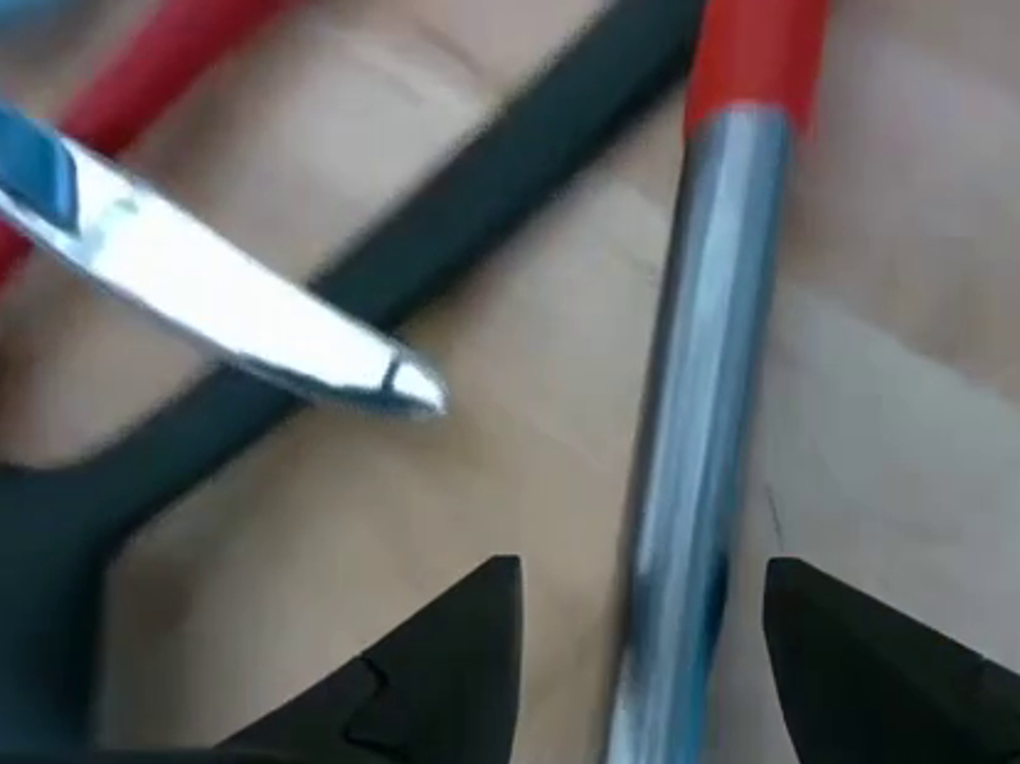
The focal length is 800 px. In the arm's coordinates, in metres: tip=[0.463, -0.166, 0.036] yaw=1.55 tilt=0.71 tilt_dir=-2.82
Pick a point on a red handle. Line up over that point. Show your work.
Red handle: at (755, 62)
Spot straight below the gripper: (650, 592)
Error right in the image ≈ 0.020 m
Error up in the image ≈ 0.075 m
Image right, in the arm's axes = (cos(yaw), sin(yaw)) = (cos(1.55), sin(1.55)) = (0.021, 1.000)
Image up, in the arm's axes = (-sin(yaw), cos(yaw)) = (-1.000, 0.021)
Move = error right × image right + error up × image up = 0.020 × (0.021, 1.000) + 0.075 × (-1.000, 0.021) = (-0.075, 0.022) m
Target = tip + move = (0.463, -0.166) + (-0.075, 0.022) = (0.388, -0.144) m
Length of the move = √((-0.075)² + 0.022²) = 0.078 m
Lined up already (within 0.02 m)? 0.078 ≥ 0.02, so no
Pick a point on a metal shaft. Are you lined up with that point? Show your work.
Metal shaft: at (678, 526)
Spot straight below the gripper: (650, 592)
Error right in the image ≈ 0.005 m
Error up in the image ≈ 0.009 m
Image right, in the arm's axes = (cos(yaw), sin(yaw)) = (cos(1.55), sin(1.55)) = (0.021, 1.000)
Image up, in the arm's axes = (-sin(yaw), cos(yaw)) = (-1.000, 0.021)
Move = error right × image right + error up × image up = 0.005 × (0.021, 1.000) + 0.009 × (-1.000, 0.021) = (-0.009, 0.005) m
Target = tip + move = (0.463, -0.166) + (-0.009, 0.005) = (0.454, -0.161) m
Length of the move = √((-0.009)² + 0.005²) = 0.010 m
Lined up (within 0.02 m)? 0.010 < 0.02, so yes
